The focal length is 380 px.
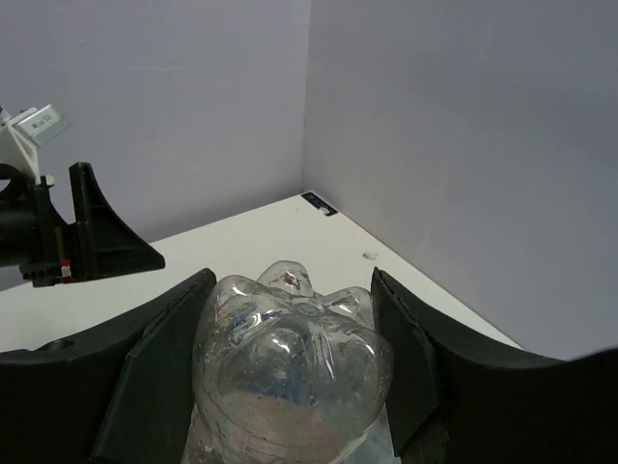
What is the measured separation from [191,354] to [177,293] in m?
0.02

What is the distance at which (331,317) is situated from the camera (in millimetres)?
115

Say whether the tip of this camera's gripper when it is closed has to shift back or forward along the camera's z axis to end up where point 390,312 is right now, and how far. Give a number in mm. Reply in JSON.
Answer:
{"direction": "back", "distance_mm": 34}

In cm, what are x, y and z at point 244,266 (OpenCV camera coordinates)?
(-12.1, 5.4, 71.3)

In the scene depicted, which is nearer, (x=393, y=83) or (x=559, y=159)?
(x=559, y=159)

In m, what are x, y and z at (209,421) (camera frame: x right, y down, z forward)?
(-0.029, 0.053, 0.107)

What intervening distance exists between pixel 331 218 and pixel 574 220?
0.47 metres

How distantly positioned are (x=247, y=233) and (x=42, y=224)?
0.49m

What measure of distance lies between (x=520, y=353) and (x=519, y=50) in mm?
530

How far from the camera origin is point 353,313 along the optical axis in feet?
0.41

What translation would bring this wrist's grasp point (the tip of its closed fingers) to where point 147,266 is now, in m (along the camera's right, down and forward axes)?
(-0.151, 0.011, 0.215)

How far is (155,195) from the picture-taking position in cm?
75.5

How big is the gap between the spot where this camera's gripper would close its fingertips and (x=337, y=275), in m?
0.56

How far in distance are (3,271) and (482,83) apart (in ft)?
2.72

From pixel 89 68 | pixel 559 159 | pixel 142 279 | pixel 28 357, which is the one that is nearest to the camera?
pixel 28 357

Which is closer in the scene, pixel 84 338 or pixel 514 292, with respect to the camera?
pixel 84 338

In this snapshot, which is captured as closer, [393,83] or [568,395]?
[568,395]

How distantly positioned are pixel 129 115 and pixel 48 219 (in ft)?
1.31

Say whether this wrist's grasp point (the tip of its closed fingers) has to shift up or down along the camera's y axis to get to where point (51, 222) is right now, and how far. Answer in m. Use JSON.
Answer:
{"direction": "up", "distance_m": 0.029}

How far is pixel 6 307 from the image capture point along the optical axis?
0.60 meters

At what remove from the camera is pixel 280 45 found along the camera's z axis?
75.2 centimetres

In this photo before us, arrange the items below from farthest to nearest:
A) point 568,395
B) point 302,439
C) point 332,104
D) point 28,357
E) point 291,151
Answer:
1. point 291,151
2. point 332,104
3. point 302,439
4. point 28,357
5. point 568,395

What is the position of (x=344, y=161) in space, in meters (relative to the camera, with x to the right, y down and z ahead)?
(0.075, -0.164, 0.817)

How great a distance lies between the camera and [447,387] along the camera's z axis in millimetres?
69

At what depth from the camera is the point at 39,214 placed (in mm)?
310

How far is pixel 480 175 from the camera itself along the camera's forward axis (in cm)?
57.0

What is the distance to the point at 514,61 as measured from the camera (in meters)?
0.48
